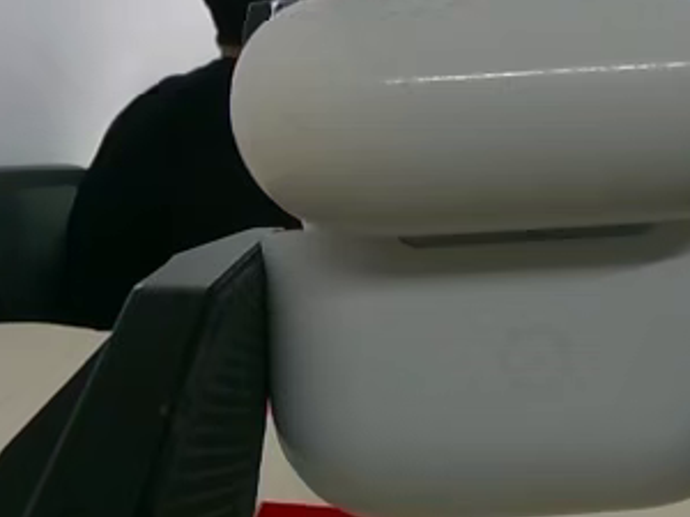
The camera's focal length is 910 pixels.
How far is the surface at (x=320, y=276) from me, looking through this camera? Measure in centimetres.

9.1 cm

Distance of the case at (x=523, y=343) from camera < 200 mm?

yes

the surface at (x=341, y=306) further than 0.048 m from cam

yes

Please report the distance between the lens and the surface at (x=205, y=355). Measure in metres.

0.076 m

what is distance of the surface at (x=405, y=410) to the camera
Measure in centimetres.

8.9 cm

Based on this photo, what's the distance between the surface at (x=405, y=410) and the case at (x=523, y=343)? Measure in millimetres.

13 mm

